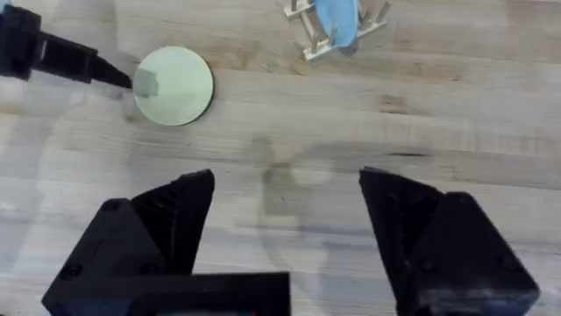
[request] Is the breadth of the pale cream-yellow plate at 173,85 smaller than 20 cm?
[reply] Yes.
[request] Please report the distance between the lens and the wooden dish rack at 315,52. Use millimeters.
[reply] It's roughly 452 mm from the lens.
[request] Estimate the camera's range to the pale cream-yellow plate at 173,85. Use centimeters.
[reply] Somewhere near 46.7 cm.
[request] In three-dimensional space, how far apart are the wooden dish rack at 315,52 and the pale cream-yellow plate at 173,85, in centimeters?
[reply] They're about 20.9 cm apart.
